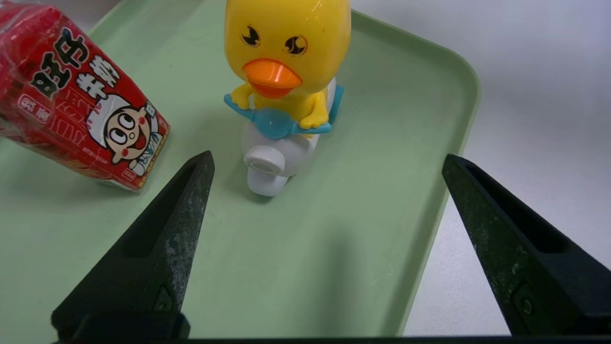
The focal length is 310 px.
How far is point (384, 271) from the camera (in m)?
0.179
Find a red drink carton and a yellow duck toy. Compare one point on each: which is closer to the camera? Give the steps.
Red drink carton: pixel (81, 100), depth ≈ 13.8 cm
Yellow duck toy: pixel (286, 71), depth ≈ 11.4 cm
Comparison: 11.4 < 13.8
Closer: yellow duck toy
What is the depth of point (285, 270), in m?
0.176
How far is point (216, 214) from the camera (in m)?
0.186
